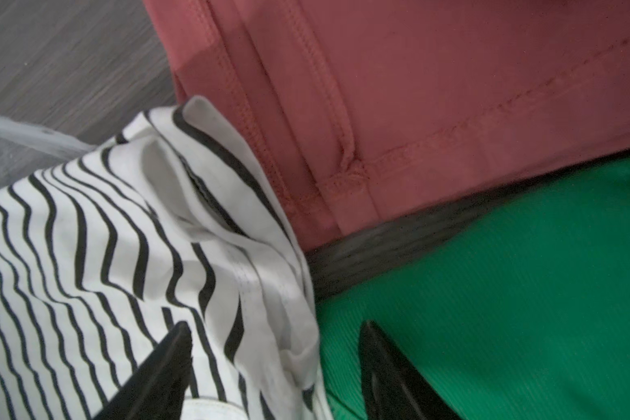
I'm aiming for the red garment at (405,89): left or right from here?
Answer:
Right, no doubt.
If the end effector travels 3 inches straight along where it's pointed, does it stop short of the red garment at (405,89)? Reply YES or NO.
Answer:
NO
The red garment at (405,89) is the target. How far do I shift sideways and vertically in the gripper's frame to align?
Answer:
Go 1.6 inches right and 2.8 inches up.
